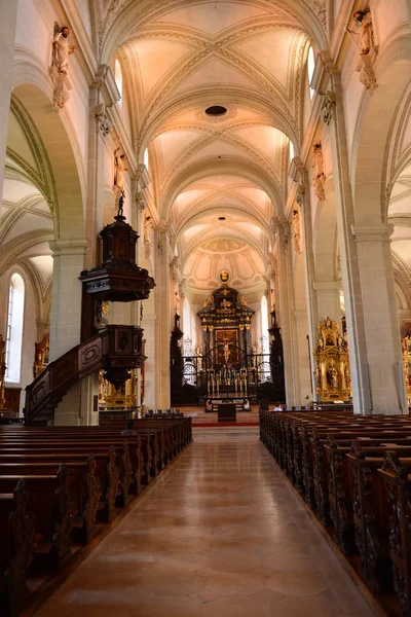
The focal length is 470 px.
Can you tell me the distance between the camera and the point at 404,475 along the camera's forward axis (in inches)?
84.8

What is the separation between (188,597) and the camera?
257cm

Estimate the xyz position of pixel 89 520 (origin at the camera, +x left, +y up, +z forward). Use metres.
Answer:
(0.84, -1.55, 3.45)

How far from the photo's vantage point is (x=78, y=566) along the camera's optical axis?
9.93 feet

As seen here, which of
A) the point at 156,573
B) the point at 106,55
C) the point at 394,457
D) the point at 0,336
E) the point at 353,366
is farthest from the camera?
the point at 0,336

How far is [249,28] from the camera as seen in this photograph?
13.1 meters

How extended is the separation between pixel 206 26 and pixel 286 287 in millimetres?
10142

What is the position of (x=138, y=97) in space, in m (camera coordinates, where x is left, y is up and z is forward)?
(2.15, 6.73, 15.06)

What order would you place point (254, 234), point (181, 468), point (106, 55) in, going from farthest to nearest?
point (254, 234) > point (106, 55) > point (181, 468)

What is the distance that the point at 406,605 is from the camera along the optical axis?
6.95 ft

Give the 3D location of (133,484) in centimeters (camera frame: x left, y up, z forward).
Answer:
(80, -196, 524)

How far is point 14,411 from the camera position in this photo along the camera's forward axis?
1775 cm

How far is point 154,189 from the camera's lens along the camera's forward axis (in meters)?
19.6

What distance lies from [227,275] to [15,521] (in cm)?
3021

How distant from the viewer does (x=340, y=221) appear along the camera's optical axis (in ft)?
33.1

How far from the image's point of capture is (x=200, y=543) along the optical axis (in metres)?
3.51

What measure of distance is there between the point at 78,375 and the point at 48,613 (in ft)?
22.1

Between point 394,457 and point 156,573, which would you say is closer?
point 394,457

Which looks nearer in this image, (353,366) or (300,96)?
(353,366)

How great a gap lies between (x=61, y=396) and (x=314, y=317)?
772 centimetres

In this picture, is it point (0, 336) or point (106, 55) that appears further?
point (0, 336)

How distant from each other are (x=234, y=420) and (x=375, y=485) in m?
14.3

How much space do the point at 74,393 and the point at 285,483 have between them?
5.07 metres
